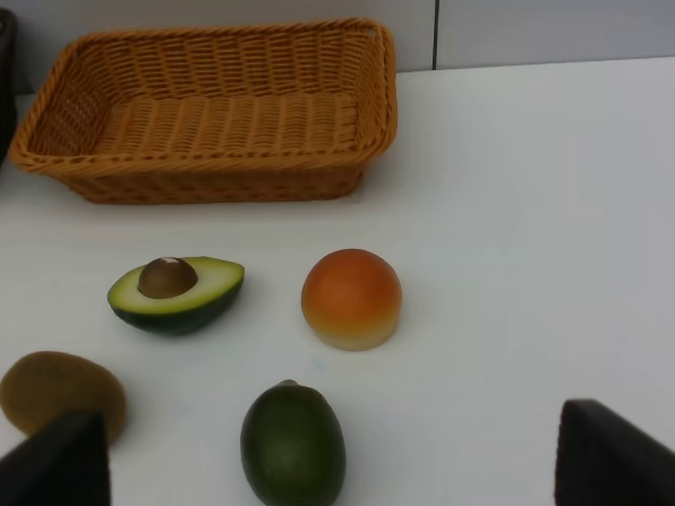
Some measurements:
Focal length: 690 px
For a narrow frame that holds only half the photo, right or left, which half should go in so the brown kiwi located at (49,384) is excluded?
right
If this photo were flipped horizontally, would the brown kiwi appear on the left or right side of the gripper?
right
